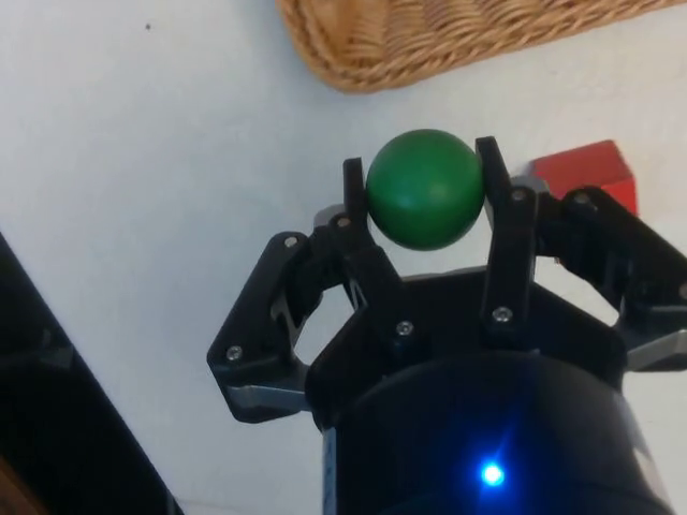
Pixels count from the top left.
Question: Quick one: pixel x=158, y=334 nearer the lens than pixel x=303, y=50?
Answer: No.

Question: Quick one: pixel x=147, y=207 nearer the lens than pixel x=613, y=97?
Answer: No.

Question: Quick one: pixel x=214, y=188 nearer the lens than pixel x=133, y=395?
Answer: Yes.

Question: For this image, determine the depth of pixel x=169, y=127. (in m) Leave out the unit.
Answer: 0.419

